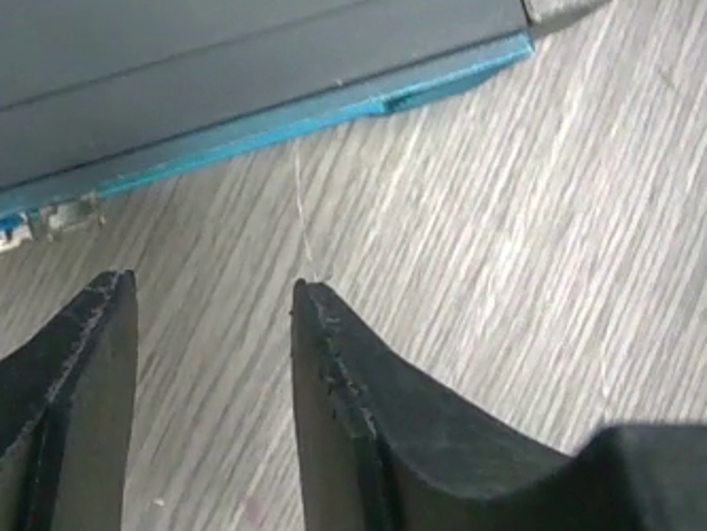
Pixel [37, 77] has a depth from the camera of 177 mm.
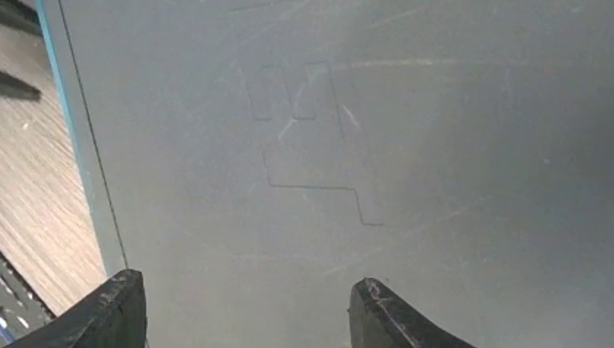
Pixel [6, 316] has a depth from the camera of 479 mm.
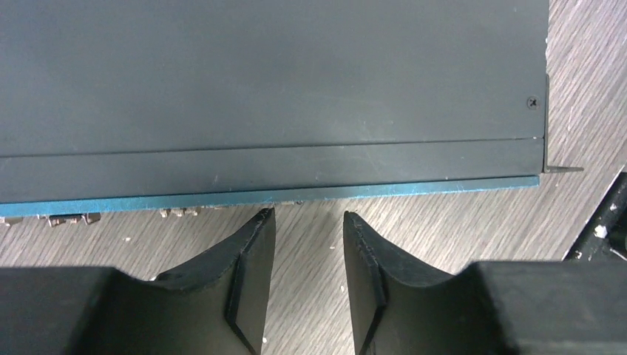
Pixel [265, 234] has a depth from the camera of 119 mm.
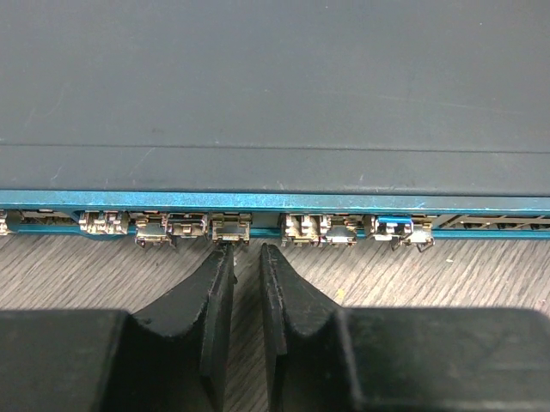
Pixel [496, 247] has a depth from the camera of 162 mm.
